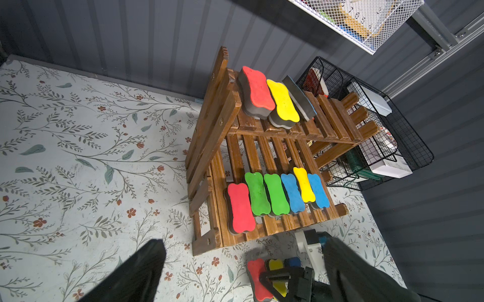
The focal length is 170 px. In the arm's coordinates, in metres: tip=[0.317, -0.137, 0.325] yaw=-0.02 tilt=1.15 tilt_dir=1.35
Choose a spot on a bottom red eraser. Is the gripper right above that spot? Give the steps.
Bottom red eraser: pixel (256, 265)
Where the gripper would land: (177, 274)
Gap right in the image ≈ 0.157 m
Gap up in the image ≈ 0.016 m
Image right, in the arm's axes = (cos(yaw), sin(yaw)) = (cos(-0.02), sin(-0.02)) = (1.000, -0.020)
Image up, in the arm's axes = (-sin(yaw), cos(yaw)) = (0.020, 1.000)
Move = gap right × image right + gap up × image up = 0.157 × (1.000, -0.020) + 0.016 × (0.020, 1.000) = (0.157, 0.013) m
Target = tip + move = (0.317, -0.137) + (0.157, 0.013) = (0.474, -0.124) m
Distance to move = √(0.157² + 0.013²) = 0.158 m
Lined up (within 0.02 m)? 0.158 ≥ 0.02, so no
